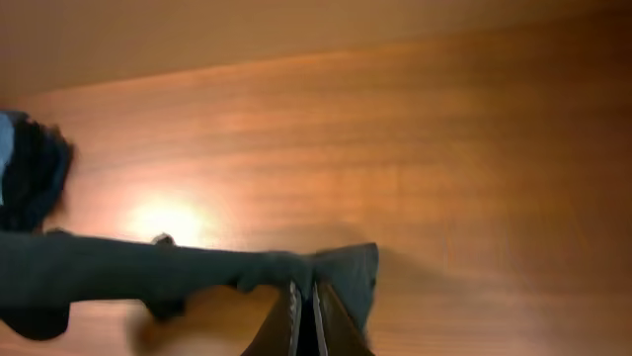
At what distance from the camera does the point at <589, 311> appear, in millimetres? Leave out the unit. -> 433
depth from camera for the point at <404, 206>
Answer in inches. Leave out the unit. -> 21.0
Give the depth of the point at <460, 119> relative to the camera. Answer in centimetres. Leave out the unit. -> 57.7
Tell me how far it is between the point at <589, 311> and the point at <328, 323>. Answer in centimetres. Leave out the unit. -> 54.5
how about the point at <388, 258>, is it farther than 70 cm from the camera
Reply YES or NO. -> NO
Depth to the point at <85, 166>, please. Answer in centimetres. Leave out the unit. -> 69.1
